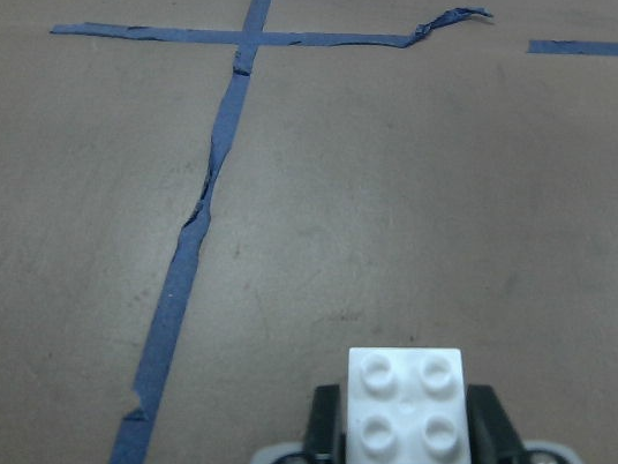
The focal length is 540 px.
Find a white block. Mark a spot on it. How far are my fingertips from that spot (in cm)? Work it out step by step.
Where the fingertips would meet: at (402, 418), depth ≈ 16.0 cm
White block: at (408, 427), depth ≈ 13.9 cm
Ahead = object depth − fingertip depth = 13.9 − 16.0 = -2.1 cm
Right of the fingertips ≈ 0.0 cm
Down from the fingertips ≈ -0.5 cm
Total distance = √(ahead² + right² + down²) = √((-2.1)² + 0.0² + (-0.5)²) = 2.2 cm
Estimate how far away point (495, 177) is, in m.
0.213
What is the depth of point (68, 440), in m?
0.157
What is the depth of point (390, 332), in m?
0.176
